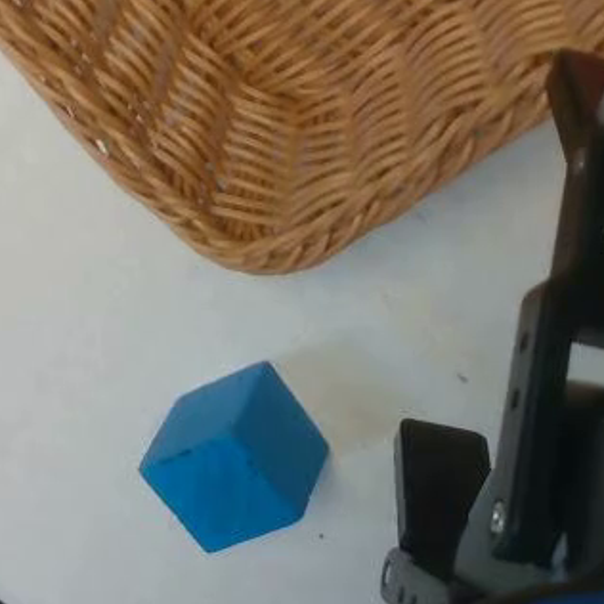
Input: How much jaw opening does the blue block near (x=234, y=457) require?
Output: 68 millimetres
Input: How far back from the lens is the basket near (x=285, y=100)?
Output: 392 millimetres
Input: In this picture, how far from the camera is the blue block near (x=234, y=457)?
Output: 442 millimetres
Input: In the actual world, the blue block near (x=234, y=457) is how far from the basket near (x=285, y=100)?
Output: 133 millimetres
